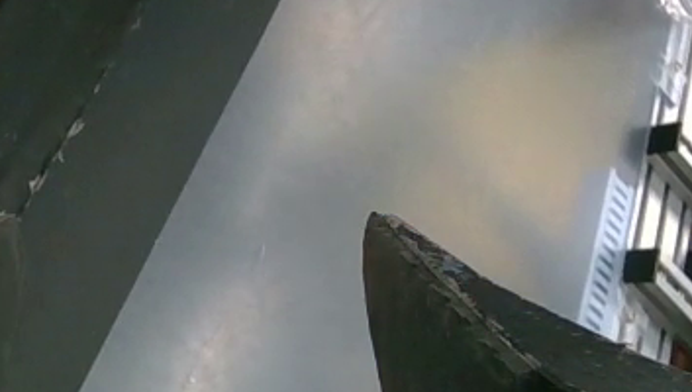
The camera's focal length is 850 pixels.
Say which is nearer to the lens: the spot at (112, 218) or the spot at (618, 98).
The spot at (112, 218).
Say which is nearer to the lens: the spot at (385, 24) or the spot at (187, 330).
The spot at (187, 330).
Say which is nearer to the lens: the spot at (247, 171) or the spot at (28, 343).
The spot at (28, 343).
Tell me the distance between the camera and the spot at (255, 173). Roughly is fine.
464 millimeters.
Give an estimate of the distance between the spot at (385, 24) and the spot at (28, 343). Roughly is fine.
307 millimeters.
